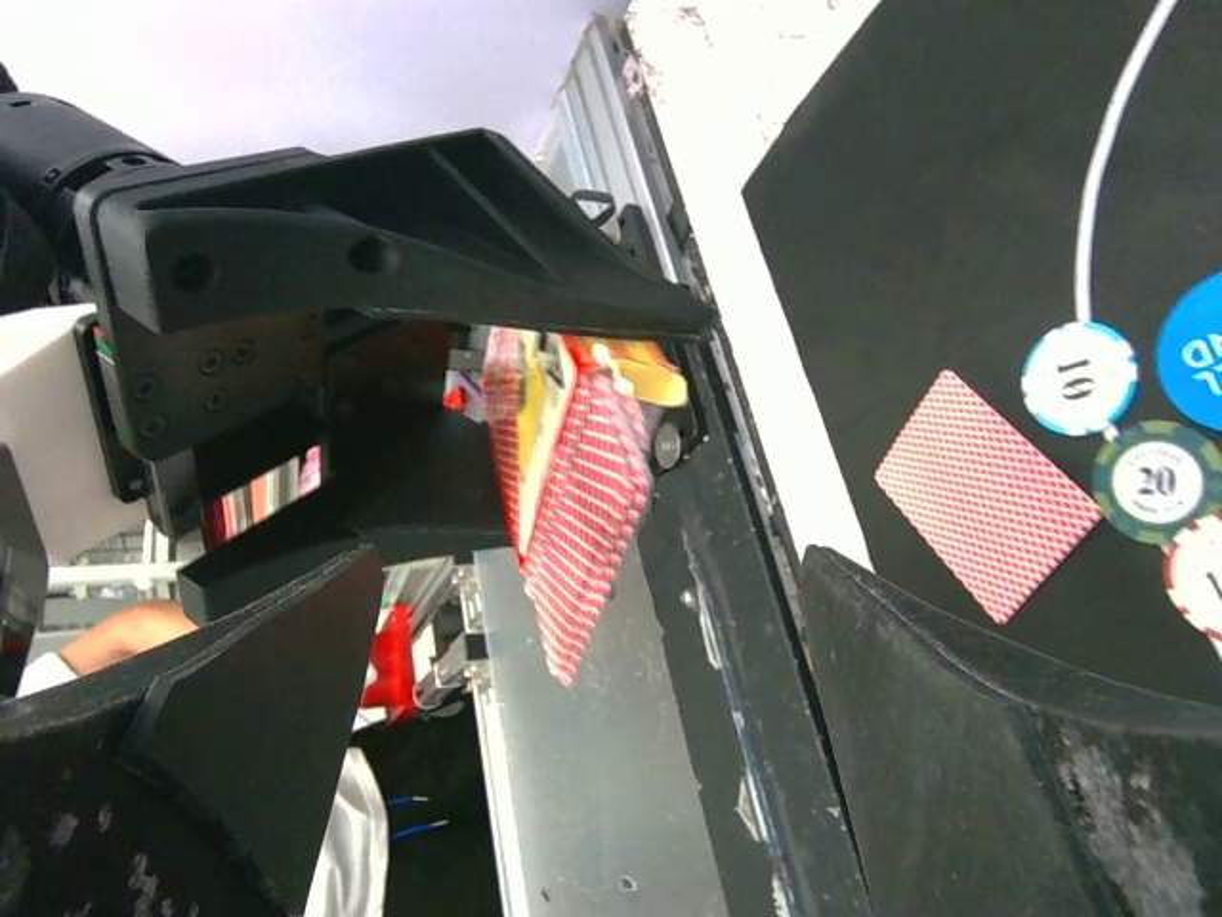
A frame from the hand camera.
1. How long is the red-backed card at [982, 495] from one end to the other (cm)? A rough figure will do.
9 centimetres
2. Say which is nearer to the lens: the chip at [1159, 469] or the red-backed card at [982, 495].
The chip
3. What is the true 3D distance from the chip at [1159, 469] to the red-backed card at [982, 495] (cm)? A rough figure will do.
7 centimetres
